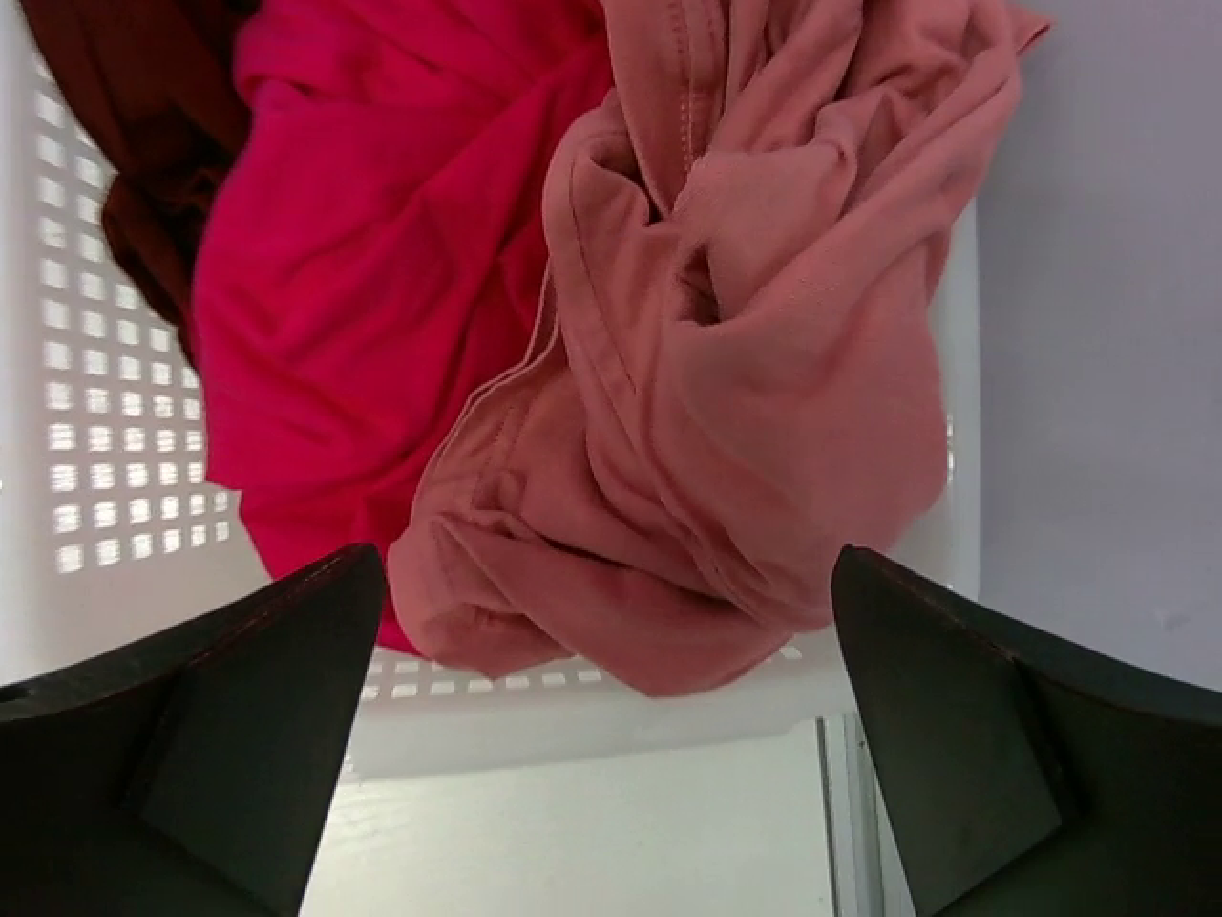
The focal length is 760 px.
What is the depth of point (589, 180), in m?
0.184
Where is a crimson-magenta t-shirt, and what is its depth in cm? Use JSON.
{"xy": [365, 287], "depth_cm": 20.2}
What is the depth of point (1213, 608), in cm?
20.6
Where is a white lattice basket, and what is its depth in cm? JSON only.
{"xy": [115, 440], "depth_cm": 20.5}
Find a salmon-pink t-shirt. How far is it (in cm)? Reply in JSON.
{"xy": [764, 383], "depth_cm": 17.0}
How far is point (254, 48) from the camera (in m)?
0.194
